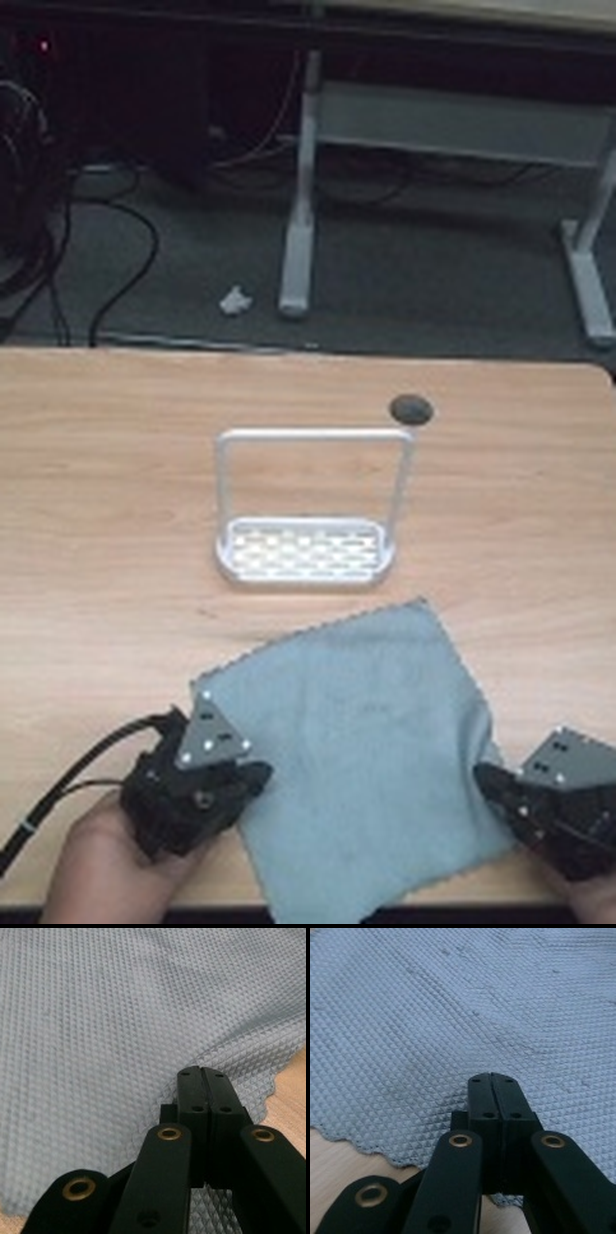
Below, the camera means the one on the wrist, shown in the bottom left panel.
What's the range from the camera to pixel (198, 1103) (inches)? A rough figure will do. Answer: 3 in
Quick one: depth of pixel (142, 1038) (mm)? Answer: 117 mm
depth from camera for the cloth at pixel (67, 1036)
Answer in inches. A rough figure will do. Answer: 5 in
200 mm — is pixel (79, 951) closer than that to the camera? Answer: Yes
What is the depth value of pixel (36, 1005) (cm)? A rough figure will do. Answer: 13 cm
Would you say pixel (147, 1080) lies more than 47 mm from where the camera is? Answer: Yes
